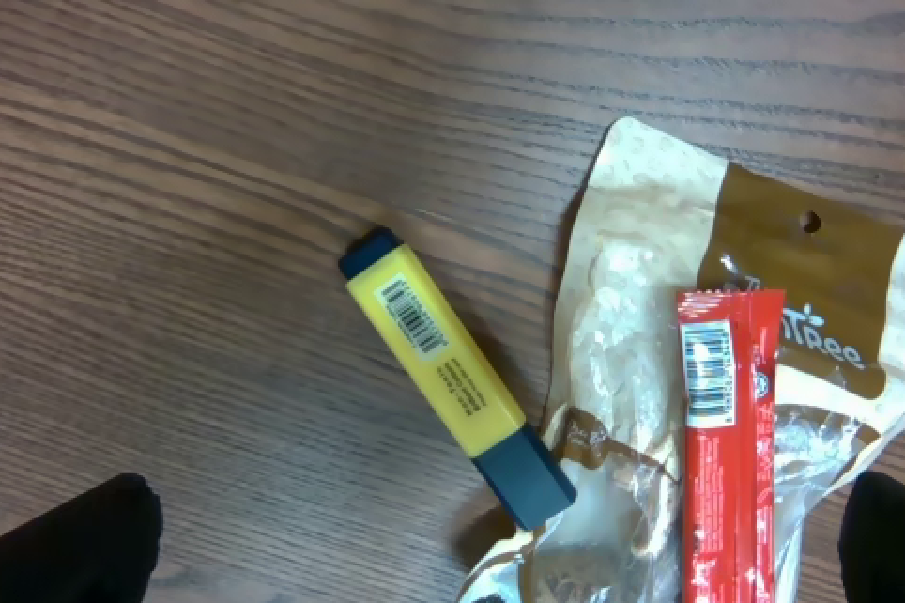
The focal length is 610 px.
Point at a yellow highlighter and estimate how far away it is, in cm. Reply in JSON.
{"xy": [393, 290], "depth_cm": 20.4}
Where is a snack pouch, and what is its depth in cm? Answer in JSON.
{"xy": [690, 224], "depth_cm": 20.3}
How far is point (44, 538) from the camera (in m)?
0.072
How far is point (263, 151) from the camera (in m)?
0.209
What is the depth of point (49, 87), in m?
0.203
